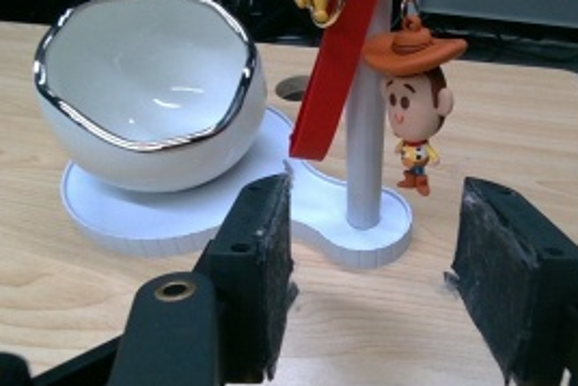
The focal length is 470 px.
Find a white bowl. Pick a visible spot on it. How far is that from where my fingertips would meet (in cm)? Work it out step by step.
Where the fingertips would meet: pixel (372, 225), depth ≈ 11.2 cm
White bowl: pixel (149, 85), depth ≈ 33.2 cm
Forward = object depth − fingertip depth = 33.2 − 11.2 = 22.0 cm
Right of the fingertips ≈ -14.1 cm
Down from the fingertips ≈ -8.7 cm
Distance = √(forward² + right² + down²) = √(22.0² + (-14.1)² + (-8.7)²) = 27.5 cm
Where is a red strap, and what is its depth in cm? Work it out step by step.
Pixel: (343, 35)
Edges: (322, 42), (359, 54)
Apparent span = √((359 − 322)² + (54 − 42)²) = 39 px
Physical span ≈ 1.5 cm
Depth = focal length × physical span ÷ apparent span = 470 × 1.5 ÷ 39 = 18.1 cm
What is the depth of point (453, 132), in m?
0.367
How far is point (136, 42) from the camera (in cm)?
31.3
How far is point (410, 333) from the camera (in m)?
0.238
